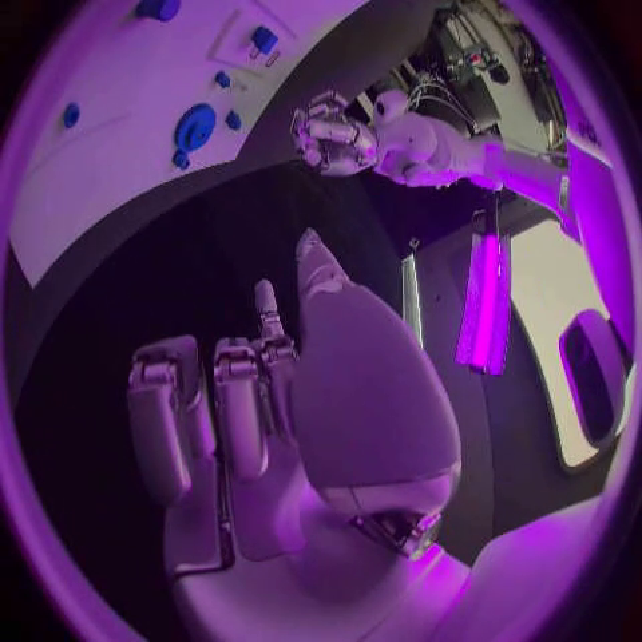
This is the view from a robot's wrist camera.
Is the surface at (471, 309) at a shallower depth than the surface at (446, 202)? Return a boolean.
True
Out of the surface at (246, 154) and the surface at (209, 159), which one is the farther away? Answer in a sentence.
The surface at (246, 154) sits farther back.
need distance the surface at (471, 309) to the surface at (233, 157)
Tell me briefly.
About 641 millimeters.
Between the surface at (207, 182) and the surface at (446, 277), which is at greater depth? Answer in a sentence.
The surface at (446, 277) is deeper.
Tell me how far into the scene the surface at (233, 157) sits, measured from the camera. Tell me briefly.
Roughly 287 millimeters from the viewpoint.
